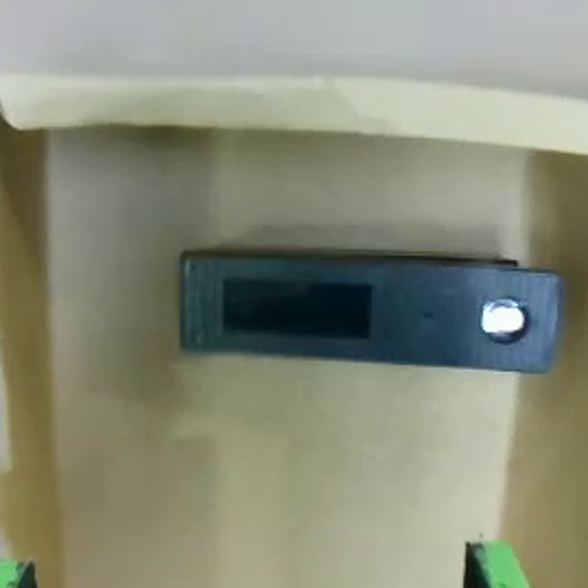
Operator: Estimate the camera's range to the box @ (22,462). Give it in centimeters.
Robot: 24 centimeters
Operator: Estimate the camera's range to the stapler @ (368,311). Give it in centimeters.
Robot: 25 centimeters
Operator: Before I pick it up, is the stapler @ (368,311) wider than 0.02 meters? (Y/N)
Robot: Y
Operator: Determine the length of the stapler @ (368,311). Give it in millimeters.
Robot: 129 millimeters
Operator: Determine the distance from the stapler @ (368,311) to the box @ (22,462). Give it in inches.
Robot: 5 inches
